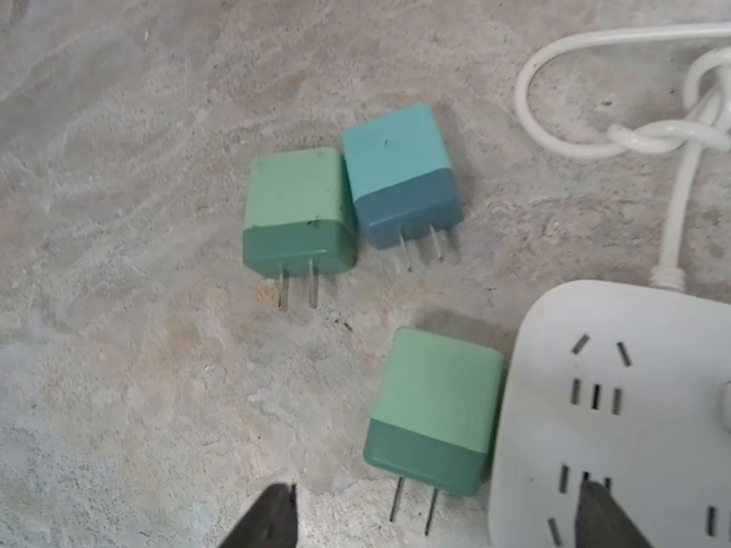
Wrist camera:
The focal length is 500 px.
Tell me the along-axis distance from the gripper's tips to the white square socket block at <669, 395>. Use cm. about 5.6 centimeters
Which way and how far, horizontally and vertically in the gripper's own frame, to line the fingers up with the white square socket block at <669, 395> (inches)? 3.1 inches right, 1.1 inches down
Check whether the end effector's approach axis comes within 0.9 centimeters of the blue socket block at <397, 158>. no
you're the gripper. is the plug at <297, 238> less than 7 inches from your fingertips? yes
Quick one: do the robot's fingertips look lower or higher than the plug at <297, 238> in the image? lower
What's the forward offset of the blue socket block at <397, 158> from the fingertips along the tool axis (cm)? about 12.9 centimeters
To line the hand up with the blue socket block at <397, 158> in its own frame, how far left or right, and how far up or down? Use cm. 0.8 centimeters left, 2.0 centimeters up
